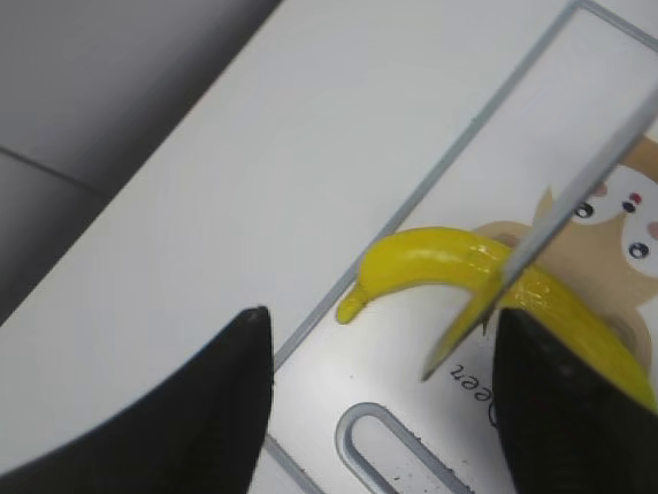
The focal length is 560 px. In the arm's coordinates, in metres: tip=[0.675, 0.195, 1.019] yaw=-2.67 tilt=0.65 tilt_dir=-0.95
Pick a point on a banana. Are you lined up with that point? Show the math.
Banana: pixel (428, 255)
Spot straight below the gripper: (419, 360)
Gap right in the image: about 0.008 m
Gap up in the image: about 0.060 m
Image right, in the arm's axes = (cos(yaw), sin(yaw)) = (cos(-2.67), sin(-2.67)) = (-0.891, -0.454)
Image up, in the arm's axes = (-sin(yaw), cos(yaw)) = (0.454, -0.891)
Move = gap right * image right + gap up * image up = 0.008 * (-0.891, -0.454) + 0.060 * (0.454, -0.891) = (0.020, -0.057) m
Target = tip + move = (0.675, 0.195) + (0.020, -0.057) = (0.695, 0.138) m
Length of the move = sqrt(0.020^2 + (-0.057)^2) = 0.060 m
Lined up (within 0.02 m)? 0.060 >= 0.02, so no
